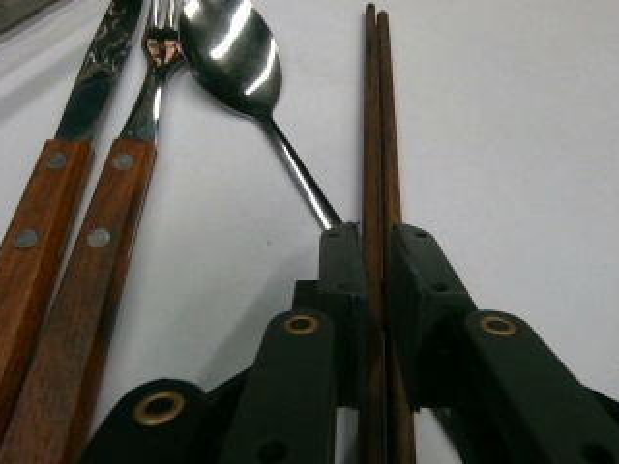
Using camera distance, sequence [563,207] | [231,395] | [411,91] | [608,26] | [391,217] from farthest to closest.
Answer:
[608,26] > [411,91] > [563,207] > [391,217] > [231,395]

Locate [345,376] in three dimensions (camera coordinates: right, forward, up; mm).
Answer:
(7, 76, -26)

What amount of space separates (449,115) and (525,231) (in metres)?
0.06

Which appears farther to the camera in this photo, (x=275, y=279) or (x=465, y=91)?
(x=465, y=91)

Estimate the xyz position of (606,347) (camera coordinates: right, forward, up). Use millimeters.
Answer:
(91, 122, -35)

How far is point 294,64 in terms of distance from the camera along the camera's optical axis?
17.3 cm

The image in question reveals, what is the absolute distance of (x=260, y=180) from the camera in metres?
0.14

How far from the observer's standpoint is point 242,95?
15.5 cm

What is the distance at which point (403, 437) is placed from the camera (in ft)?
0.29

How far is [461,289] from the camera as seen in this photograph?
2.97 inches

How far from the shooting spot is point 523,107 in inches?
6.66

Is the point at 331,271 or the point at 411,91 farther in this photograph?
the point at 411,91

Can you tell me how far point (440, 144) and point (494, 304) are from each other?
2.53 inches

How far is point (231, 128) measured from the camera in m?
0.15

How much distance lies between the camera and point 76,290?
4.44 inches

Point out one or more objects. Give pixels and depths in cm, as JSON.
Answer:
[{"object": "metal spoon", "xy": [227, 49], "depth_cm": 15.5}, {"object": "knife", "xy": [43, 203], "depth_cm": 12.5}, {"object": "fork", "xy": [120, 194], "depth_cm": 12.9}]

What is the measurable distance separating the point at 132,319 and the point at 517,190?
0.442 ft

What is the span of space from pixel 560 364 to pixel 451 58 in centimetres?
15.8
